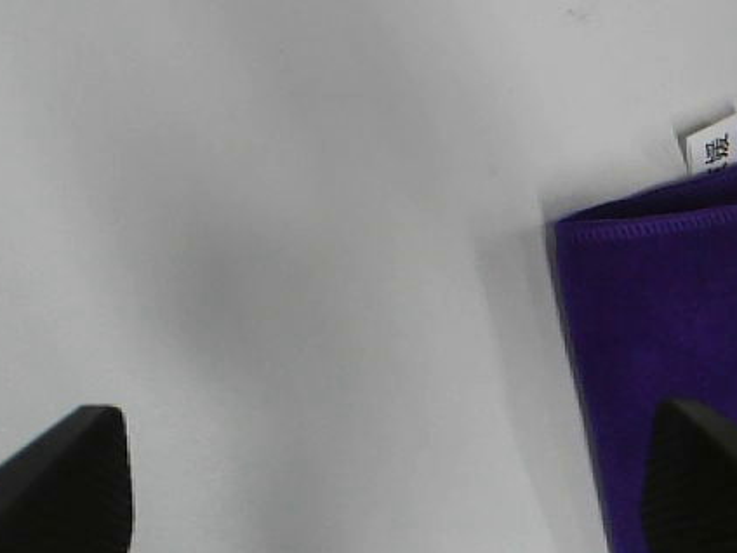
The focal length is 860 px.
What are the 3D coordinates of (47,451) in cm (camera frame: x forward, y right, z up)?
(10.2, -3.7, -2.0)

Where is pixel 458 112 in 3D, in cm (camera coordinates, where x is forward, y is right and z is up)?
(30.4, 3.2, 5.9)

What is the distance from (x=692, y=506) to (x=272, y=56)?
0.752 feet

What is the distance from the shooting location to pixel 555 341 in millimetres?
308

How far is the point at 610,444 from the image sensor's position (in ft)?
0.998

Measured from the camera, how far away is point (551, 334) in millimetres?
308

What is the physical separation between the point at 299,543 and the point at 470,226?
0.124 meters

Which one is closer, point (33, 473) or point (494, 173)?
point (33, 473)

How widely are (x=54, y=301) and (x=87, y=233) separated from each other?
0.025 meters

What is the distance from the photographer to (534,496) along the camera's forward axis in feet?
1.008

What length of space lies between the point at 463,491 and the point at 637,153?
0.136 m

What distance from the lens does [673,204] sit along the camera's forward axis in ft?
1.007

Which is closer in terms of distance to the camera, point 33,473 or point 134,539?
point 33,473

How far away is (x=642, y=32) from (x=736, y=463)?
246mm

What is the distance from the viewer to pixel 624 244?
302 millimetres

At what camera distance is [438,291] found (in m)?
0.304

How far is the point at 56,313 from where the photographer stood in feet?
0.958

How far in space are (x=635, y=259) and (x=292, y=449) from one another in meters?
0.137

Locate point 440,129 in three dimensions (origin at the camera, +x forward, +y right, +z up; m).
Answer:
(0.303, 0.026, 0.052)

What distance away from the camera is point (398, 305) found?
303 mm
